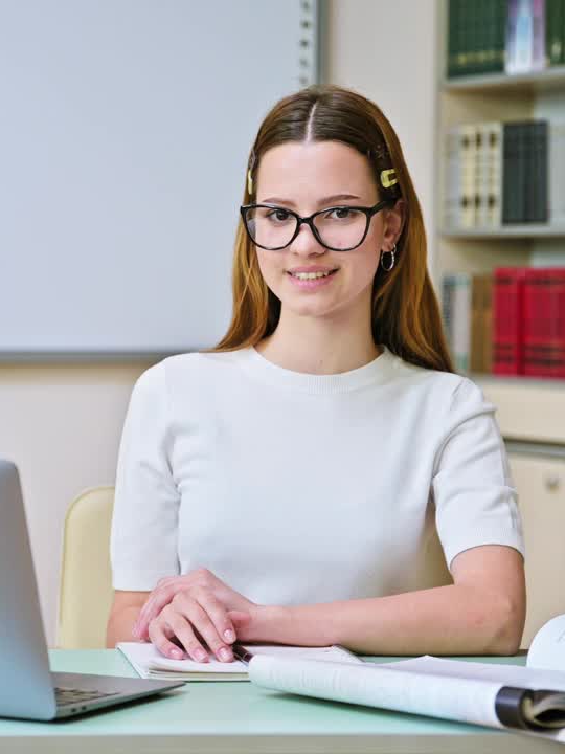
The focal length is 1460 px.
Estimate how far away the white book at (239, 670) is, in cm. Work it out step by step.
Edges: (122, 656), (363, 661)
True size ≈ 21.9 cm
Size in the image = √((363 - 122)² + (661 - 656)²) = 241 px
Depth = focal length × true size / size in the image = 1460 × 21.9 / 241 = 132.7 cm
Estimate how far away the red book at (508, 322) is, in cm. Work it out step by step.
Edges: (509, 267), (506, 376)
True size ≈ 26.9 cm
Size in the image = √((509 - 506)² + (376 - 267)²) = 109 px
Depth = focal length × true size / size in the image = 1460 × 26.9 / 109 = 360.3 cm
